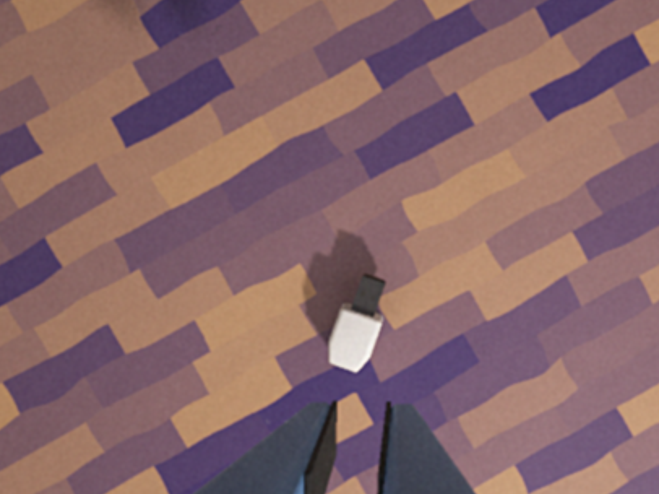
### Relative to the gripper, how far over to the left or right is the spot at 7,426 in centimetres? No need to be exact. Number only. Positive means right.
-12

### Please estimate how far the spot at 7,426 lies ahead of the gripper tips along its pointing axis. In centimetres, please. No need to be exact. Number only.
7

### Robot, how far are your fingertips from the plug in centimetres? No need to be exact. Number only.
6

